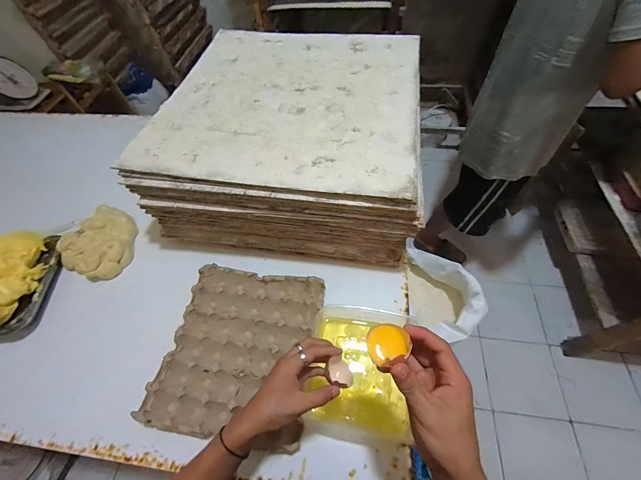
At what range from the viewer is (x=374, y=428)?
0.49 m

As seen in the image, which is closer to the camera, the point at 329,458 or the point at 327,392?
the point at 327,392

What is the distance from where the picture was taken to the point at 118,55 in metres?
2.13

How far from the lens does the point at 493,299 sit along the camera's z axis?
1.40m

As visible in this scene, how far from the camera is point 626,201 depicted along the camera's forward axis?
1.07 metres

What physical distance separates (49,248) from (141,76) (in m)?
1.84

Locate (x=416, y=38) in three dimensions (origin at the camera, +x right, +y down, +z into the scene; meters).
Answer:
(0.257, -0.537, 0.740)

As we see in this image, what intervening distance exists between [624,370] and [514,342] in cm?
42.7

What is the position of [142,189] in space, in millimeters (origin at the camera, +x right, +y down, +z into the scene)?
(-359, -101, 559)

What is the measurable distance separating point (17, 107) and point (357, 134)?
176.2cm

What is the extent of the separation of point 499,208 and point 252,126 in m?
0.93

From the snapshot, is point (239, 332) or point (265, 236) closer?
point (239, 332)

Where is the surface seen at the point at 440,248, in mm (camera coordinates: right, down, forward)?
(653, 46, 1508)

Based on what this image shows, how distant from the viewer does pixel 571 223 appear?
1.27 metres

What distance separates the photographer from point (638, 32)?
0.49 meters

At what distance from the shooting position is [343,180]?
0.50 meters

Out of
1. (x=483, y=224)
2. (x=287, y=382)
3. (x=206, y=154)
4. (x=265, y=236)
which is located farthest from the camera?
(x=483, y=224)

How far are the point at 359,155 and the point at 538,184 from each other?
1495mm

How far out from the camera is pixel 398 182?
478 millimetres

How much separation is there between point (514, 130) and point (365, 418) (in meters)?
0.83

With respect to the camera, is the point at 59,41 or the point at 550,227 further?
the point at 59,41

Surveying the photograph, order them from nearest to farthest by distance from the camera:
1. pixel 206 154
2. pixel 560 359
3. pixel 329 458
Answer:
pixel 329 458 < pixel 206 154 < pixel 560 359

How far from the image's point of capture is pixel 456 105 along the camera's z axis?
2.07 m
